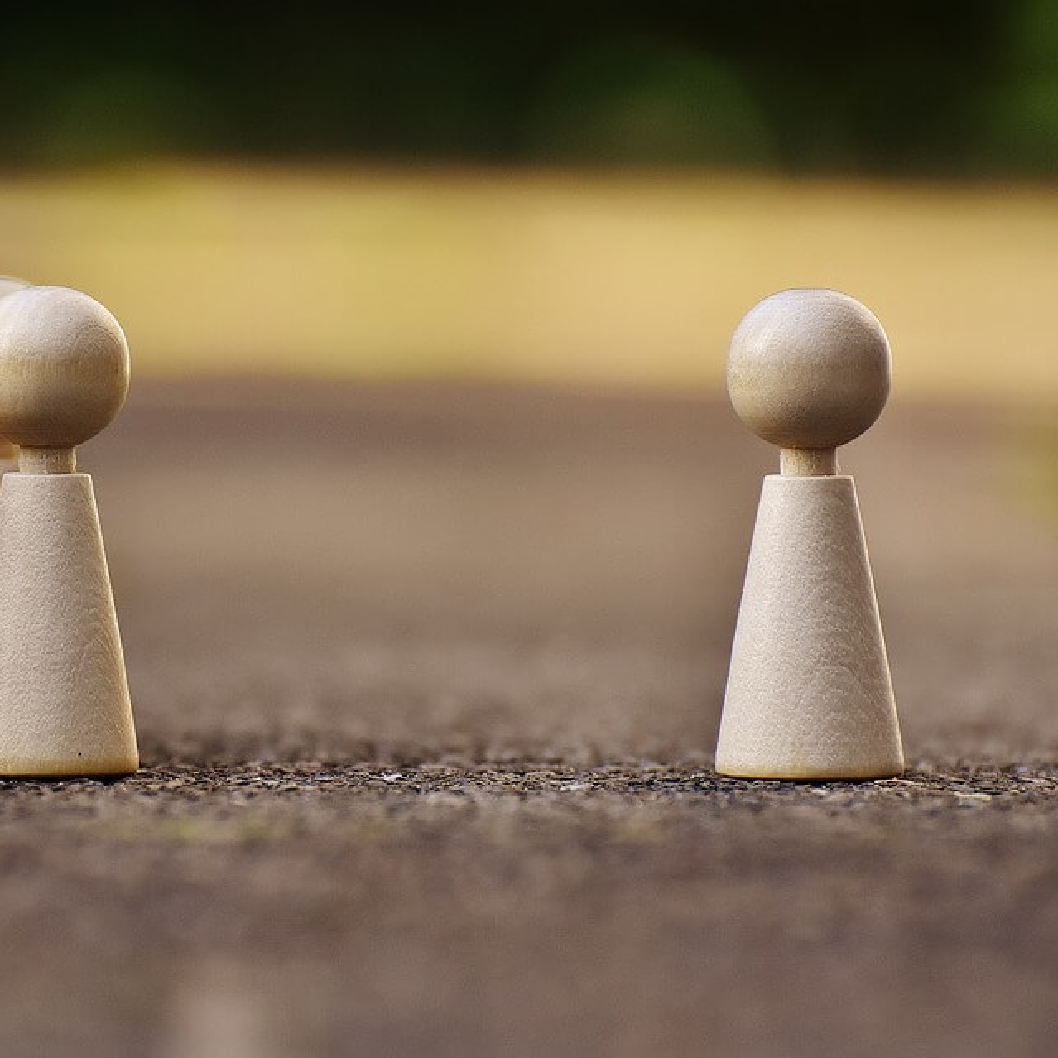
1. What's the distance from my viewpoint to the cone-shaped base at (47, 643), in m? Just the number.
0.335
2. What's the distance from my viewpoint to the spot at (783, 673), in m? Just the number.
0.340
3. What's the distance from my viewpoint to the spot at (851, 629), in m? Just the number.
0.341
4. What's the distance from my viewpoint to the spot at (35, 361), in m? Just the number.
0.330
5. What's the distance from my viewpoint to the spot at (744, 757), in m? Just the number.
0.341
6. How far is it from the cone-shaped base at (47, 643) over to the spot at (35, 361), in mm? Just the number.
31
